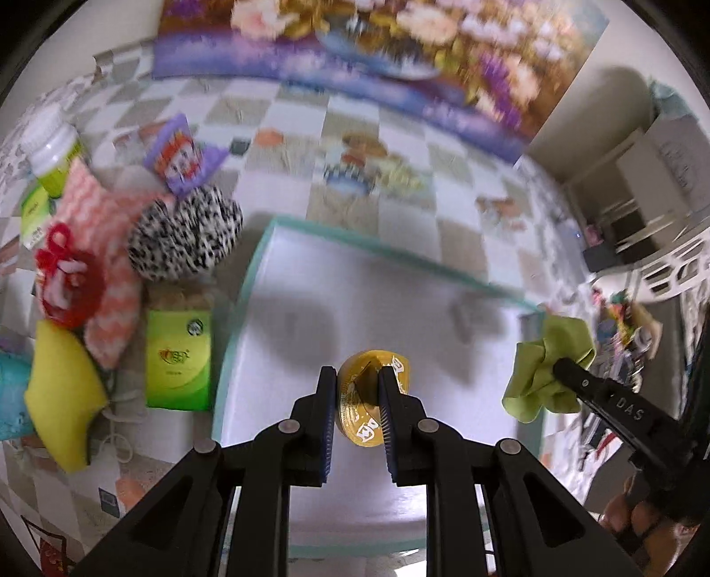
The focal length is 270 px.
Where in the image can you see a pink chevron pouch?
(113, 284)

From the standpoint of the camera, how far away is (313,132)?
0.245m

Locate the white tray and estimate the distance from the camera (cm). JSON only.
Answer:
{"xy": [311, 284], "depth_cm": 20.1}

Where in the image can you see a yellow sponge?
(62, 400)

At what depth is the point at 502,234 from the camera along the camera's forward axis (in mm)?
298

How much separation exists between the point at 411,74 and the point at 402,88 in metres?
0.025

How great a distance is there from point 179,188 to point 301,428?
0.662ft

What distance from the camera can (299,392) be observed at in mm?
178

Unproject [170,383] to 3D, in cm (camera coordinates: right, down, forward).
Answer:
(-11.2, 4.8, 13.4)

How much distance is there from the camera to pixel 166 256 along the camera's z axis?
14.0 cm

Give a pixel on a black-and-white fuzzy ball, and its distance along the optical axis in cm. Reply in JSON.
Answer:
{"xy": [187, 233], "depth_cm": 15.8}

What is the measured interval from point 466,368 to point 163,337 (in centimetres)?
24.0

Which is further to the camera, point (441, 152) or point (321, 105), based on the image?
point (441, 152)

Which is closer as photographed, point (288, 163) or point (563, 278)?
point (288, 163)

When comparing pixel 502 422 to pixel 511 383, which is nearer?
pixel 511 383

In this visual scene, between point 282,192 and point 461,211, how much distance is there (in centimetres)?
19.6

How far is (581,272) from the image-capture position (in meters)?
0.337

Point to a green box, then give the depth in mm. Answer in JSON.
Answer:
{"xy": [179, 360], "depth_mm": 139}

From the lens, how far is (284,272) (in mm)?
196

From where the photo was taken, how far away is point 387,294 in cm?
22.0

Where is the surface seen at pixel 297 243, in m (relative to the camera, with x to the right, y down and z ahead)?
(-0.043, -0.047, 0.202)

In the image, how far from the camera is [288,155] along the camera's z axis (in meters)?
0.228

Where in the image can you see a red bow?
[67,275]
